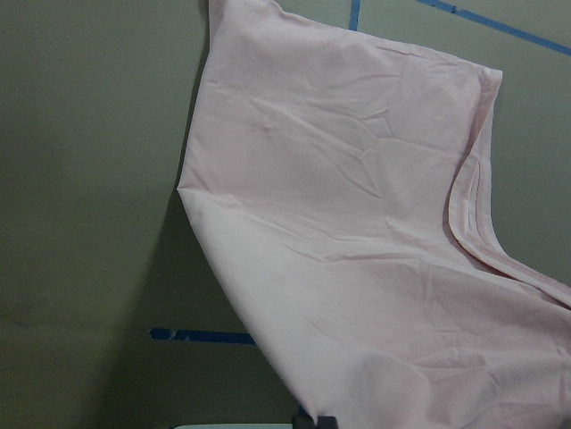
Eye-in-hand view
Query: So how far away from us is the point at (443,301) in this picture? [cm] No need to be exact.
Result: 44 centimeters
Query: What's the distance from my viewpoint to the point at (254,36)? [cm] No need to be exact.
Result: 41 centimeters
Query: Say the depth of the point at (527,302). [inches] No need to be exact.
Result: 18 inches
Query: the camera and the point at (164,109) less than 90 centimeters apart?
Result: yep
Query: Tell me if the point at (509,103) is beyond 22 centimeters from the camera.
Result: yep
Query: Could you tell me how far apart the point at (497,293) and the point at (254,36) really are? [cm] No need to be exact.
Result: 37 centimeters
